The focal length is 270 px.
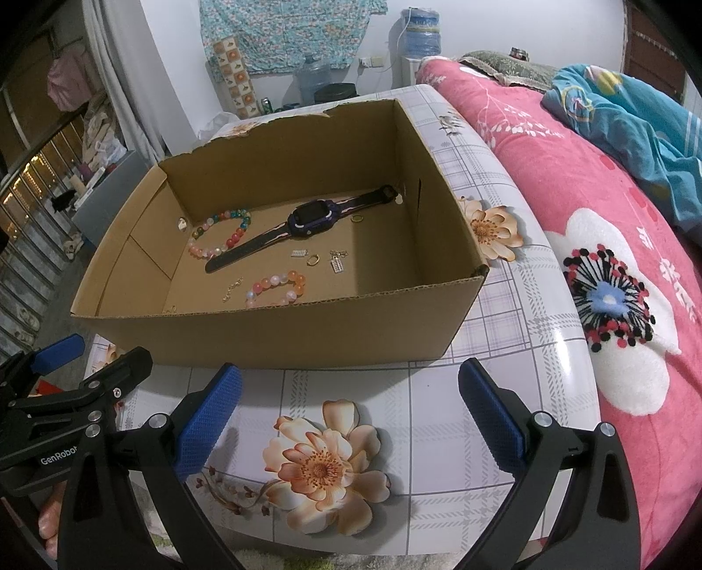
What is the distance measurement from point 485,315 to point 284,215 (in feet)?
0.80

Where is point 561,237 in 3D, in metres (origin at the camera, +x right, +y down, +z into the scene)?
(0.226, -0.055, 0.216)

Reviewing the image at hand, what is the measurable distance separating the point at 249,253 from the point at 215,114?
2.05m

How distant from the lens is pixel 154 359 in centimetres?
20.8

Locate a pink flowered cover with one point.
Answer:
(614, 272)

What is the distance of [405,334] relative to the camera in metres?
0.15

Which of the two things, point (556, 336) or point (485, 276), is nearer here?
point (485, 276)

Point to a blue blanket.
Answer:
(636, 119)

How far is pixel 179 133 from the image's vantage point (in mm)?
1352

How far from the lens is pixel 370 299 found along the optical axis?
10.8 centimetres

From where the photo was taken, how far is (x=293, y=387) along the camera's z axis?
0.20 m

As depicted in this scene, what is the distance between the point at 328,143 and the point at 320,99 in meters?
1.58

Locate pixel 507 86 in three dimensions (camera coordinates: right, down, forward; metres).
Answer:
(0.406, -0.519, 0.446)

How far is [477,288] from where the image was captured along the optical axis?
10.7 centimetres

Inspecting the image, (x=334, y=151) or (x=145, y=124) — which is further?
(x=145, y=124)

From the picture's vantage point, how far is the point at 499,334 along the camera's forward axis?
0.19 meters

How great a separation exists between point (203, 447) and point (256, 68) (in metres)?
2.32

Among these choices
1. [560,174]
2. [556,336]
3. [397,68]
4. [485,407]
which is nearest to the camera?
[485,407]

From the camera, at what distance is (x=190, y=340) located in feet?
0.49
